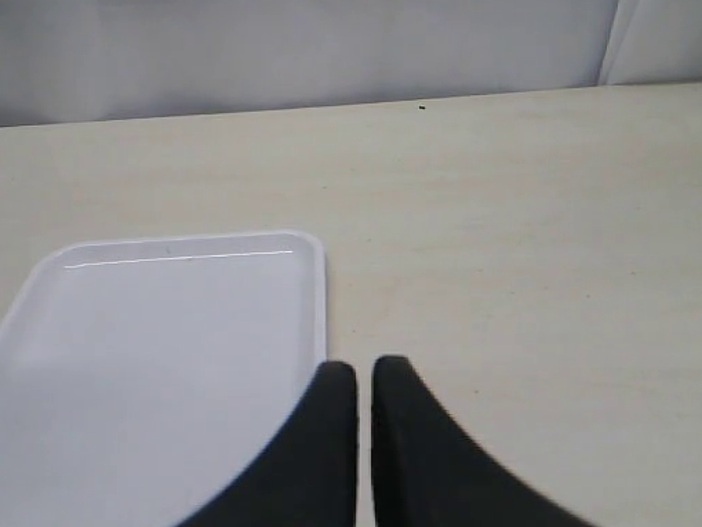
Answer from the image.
| the spot at (25, 331) depth (from camera) | 417 millimetres |
| the spot at (124, 260) depth (from camera) | 476 millimetres |
| the spot at (396, 93) depth (from camera) | 682 millimetres |
| the tray at (145, 360) depth (from camera) | 393 millimetres |
